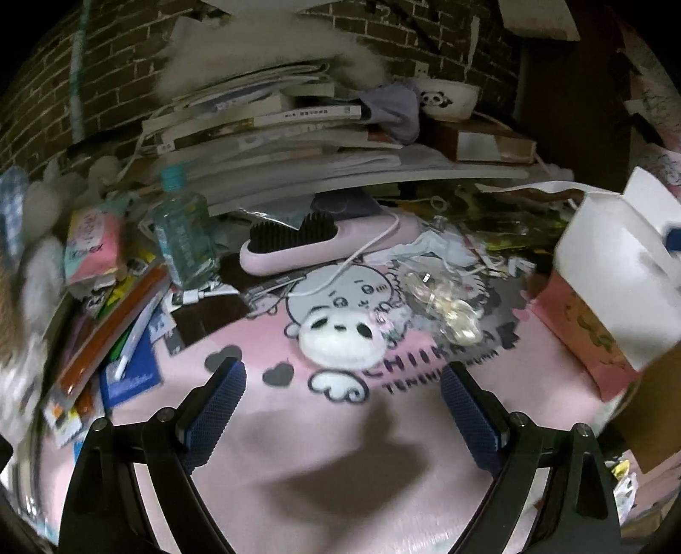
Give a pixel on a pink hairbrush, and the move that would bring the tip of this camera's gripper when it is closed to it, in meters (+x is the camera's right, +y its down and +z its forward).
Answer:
(315, 247), offset (-0.022, -0.074, 0.107)

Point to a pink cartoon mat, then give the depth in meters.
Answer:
[324, 435], 0.140 meters

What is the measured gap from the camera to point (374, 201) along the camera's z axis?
0.301m

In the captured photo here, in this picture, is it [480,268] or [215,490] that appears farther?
[480,268]

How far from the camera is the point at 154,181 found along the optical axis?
9.17 inches

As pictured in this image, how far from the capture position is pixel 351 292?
0.764 ft

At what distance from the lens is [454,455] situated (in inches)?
5.08

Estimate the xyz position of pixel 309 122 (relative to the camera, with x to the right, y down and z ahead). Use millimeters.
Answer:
(-36, -194, 258)

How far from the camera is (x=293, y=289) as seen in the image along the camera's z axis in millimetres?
231

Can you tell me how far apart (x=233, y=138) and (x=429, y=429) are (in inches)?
12.50

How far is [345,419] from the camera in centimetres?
14.8

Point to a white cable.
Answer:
[341,273]

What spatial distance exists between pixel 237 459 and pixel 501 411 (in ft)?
0.455

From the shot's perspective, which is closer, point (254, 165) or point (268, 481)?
point (268, 481)

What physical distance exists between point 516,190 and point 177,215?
0.326 metres

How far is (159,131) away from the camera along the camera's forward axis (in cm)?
23.0

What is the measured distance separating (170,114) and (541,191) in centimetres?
42.6

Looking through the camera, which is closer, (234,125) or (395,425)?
(395,425)

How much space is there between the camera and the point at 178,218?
0.179 meters

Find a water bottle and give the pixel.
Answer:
[185,239]

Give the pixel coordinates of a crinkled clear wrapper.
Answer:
(443,298)

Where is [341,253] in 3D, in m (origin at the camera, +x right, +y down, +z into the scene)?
(0.001, -0.036, 0.252)

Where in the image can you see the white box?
(617, 264)
